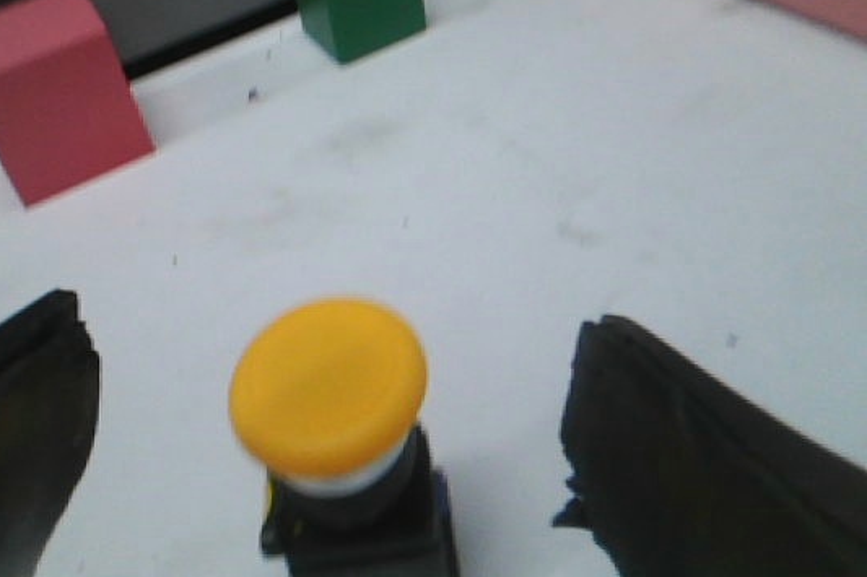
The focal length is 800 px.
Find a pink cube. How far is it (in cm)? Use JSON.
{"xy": [38, 67], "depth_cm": 31.4}
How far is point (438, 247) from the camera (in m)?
0.276
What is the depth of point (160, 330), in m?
0.270
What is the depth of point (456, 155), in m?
0.314
